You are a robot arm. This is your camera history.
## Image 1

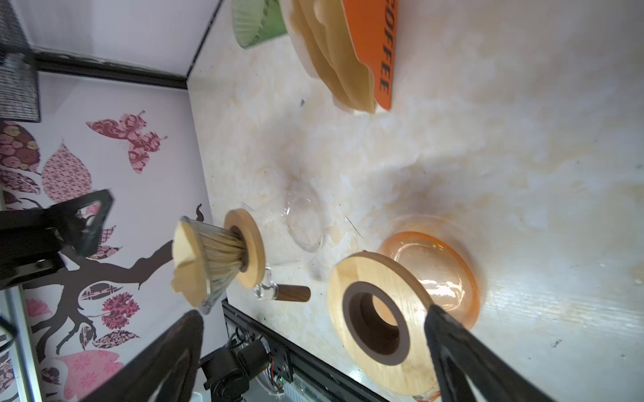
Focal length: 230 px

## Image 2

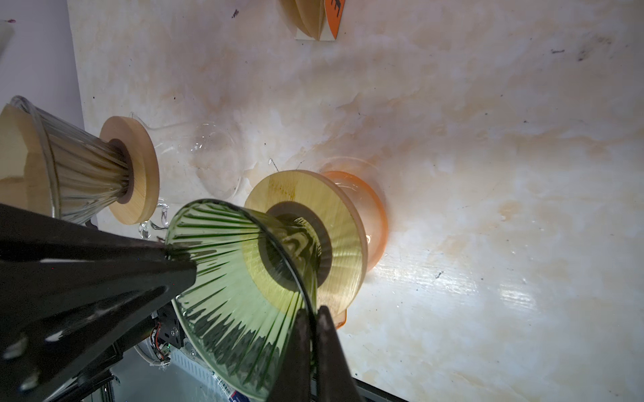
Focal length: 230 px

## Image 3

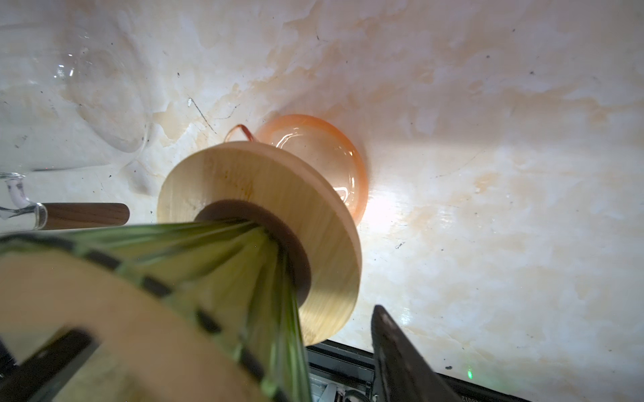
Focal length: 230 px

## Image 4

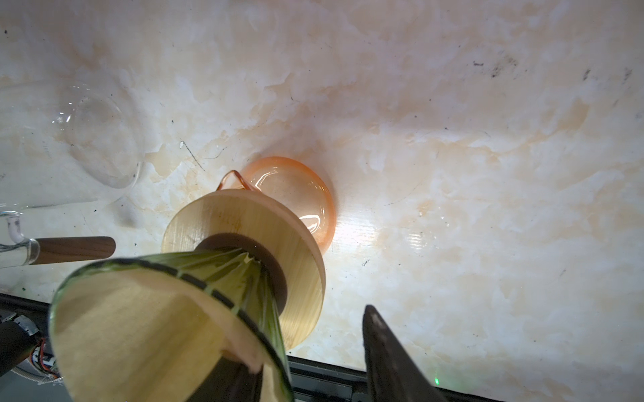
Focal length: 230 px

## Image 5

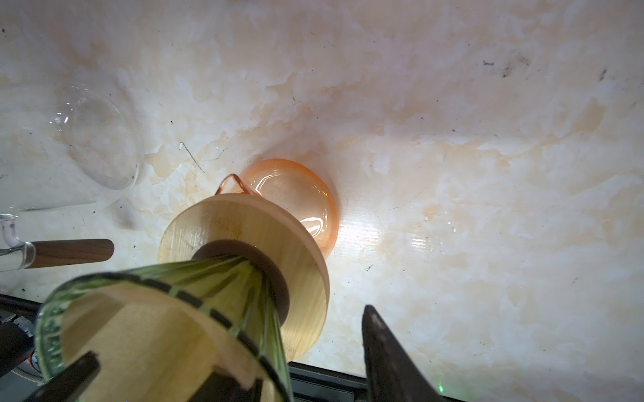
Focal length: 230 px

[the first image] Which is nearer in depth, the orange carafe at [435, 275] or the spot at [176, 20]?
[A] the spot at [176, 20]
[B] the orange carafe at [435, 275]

B

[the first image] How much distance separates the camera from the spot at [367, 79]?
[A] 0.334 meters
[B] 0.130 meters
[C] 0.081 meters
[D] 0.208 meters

D

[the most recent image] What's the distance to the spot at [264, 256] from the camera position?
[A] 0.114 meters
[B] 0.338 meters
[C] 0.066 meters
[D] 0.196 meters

A

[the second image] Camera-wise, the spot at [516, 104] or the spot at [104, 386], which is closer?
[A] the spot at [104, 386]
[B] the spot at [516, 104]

B

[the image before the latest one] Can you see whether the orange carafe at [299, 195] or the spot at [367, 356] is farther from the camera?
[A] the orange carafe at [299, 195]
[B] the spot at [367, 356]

A

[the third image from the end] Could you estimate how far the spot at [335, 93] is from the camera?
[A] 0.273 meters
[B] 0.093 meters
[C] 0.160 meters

C

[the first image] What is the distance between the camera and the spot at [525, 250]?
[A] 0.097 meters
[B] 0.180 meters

B

